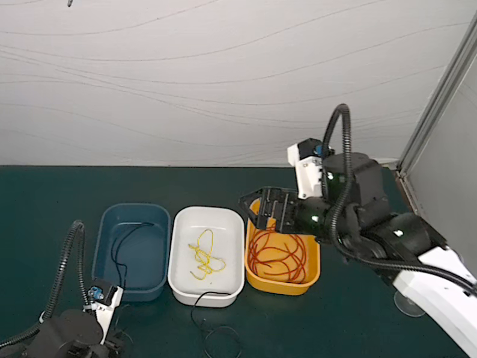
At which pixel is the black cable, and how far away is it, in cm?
(145, 222), 110.0 cm
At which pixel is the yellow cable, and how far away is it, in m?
(203, 250), 1.023 m
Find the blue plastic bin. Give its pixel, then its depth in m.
(146, 228), 1.098 m
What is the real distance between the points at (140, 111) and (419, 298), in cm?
80.3
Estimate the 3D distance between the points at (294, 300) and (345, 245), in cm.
47.3
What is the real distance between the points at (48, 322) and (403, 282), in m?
0.413
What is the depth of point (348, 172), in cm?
54.0
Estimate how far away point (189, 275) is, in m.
1.015
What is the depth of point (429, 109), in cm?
111.4
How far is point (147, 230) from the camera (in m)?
1.094
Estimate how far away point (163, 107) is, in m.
1.119
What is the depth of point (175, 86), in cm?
107.8
